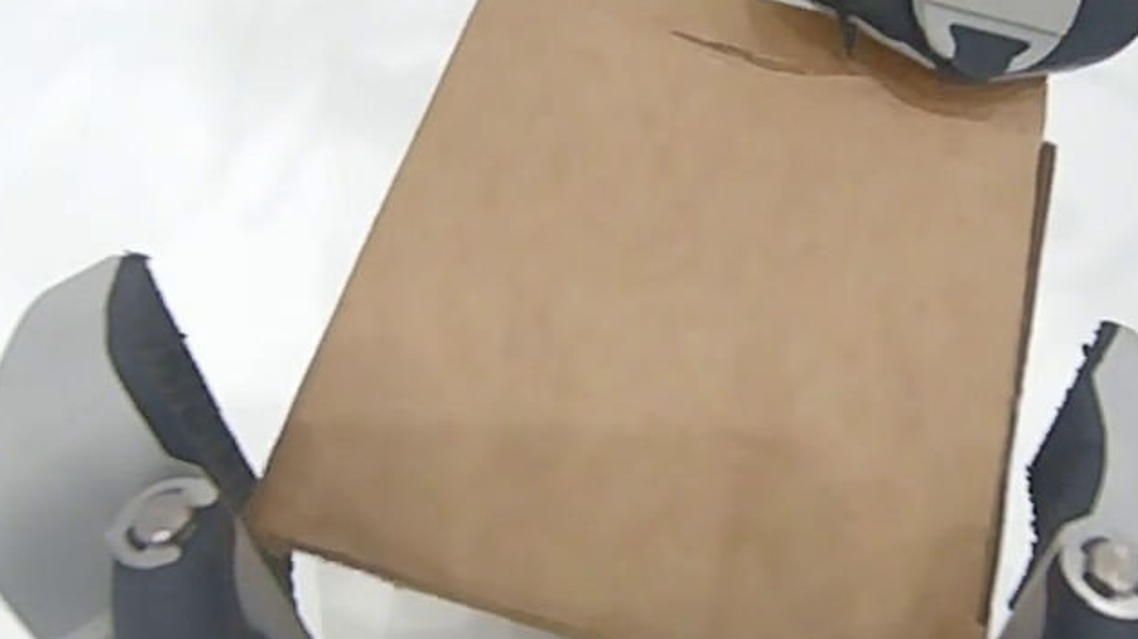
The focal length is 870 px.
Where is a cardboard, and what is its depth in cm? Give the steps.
Location: (670, 353)
Endpoints: (374, 226), (1011, 424)
Size in the image = √((1011 − 374)² + (424 − 226)²) = 667 px
Actual size ≈ 8.2 cm
Distance = focal length × actual size ÷ size in the image = 870 × 8.2 ÷ 667 = 10.7 cm
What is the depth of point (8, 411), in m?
0.082
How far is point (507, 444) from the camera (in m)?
0.096
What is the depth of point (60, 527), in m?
0.077
